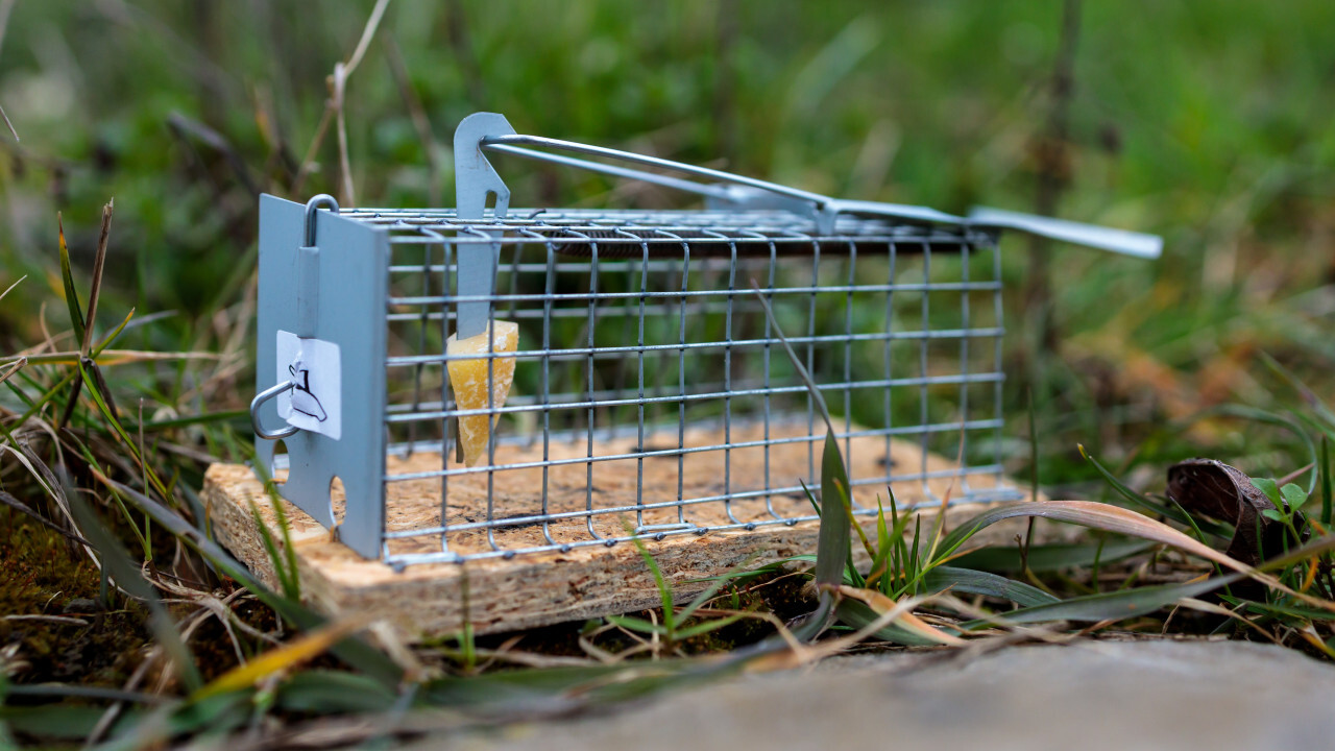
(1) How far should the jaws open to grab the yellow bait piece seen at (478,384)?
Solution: Looks like 1 cm.
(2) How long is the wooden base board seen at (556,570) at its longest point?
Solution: Best guess, 15 cm.
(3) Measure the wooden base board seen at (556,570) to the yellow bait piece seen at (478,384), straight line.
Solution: ~4 cm
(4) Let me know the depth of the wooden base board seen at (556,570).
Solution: Around 26 cm.
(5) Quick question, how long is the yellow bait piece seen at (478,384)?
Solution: It's 3 cm long.
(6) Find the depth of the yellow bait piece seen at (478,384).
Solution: Maybe 28 cm.
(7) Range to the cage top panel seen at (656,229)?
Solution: 29 cm or so.
